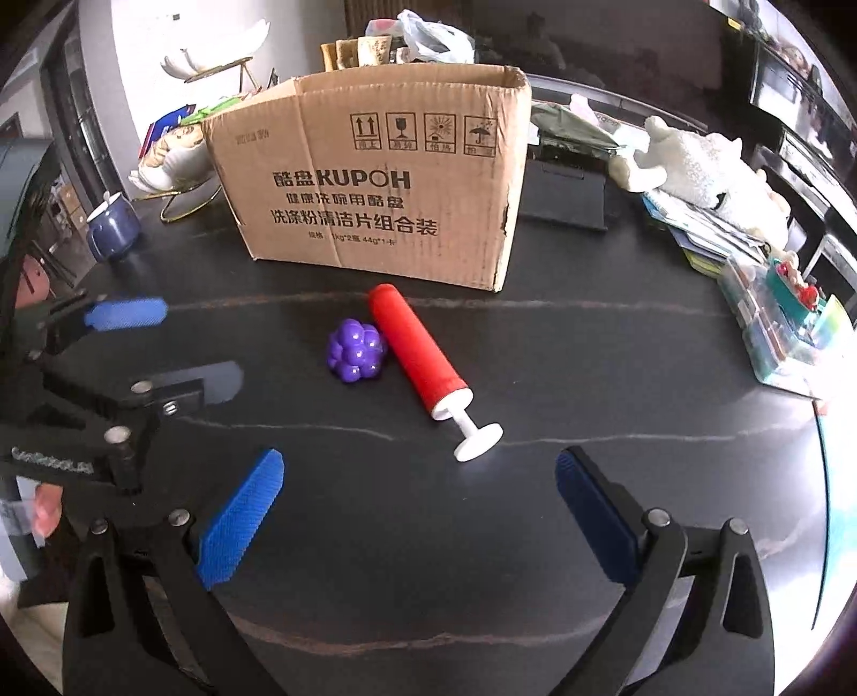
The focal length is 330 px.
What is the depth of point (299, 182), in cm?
19.8
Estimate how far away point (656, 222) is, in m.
0.31
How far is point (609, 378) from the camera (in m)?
0.19
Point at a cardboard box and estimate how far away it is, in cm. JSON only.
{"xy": [385, 167], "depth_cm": 17.6}
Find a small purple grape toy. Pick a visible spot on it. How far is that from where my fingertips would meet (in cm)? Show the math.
Where the fingertips would meet: at (422, 439), depth ≈ 12.9 cm
Small purple grape toy: at (355, 346), depth ≈ 18.8 cm
Ahead = object depth - fingertip depth = 18.8 - 12.9 = 5.9 cm
Right of the fingertips ≈ -3.9 cm
Down from the fingertips ≈ -3.8 cm
Distance = sqrt(ahead^2 + right^2 + down^2) = sqrt(5.9^2 + (-3.9)^2 + (-3.8)^2) = 8.0 cm
